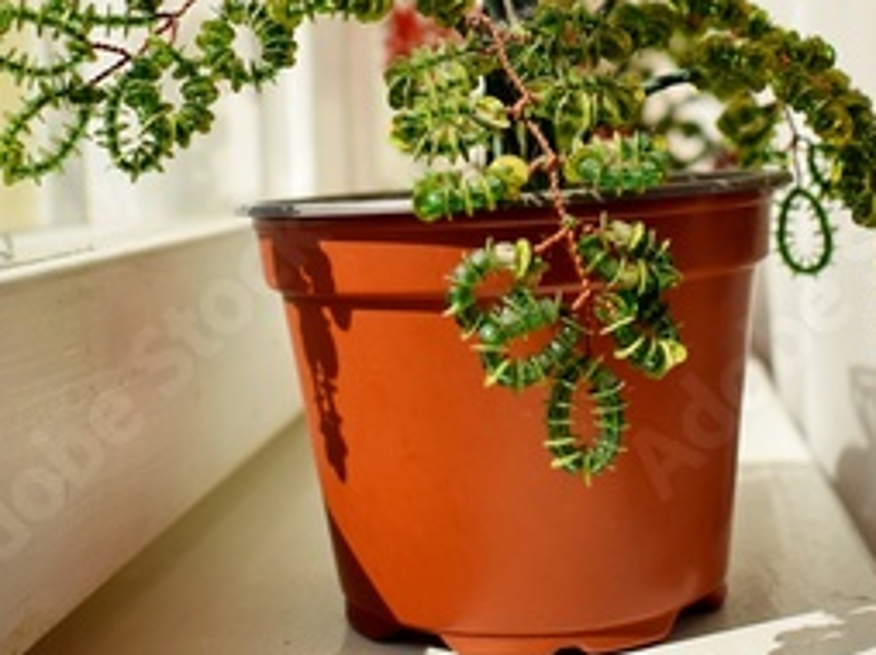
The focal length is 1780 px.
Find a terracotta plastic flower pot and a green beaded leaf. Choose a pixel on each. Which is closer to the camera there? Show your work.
Terracotta plastic flower pot: pixel (488, 453), depth ≈ 44.2 cm
Green beaded leaf: pixel (601, 415), depth ≈ 38.7 cm
Depths: 38.7 < 44.2
Closer: green beaded leaf
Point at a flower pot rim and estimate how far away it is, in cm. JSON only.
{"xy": [584, 198], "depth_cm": 42.2}
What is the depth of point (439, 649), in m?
0.466
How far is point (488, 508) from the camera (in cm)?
44.3
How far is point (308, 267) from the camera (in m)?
0.456
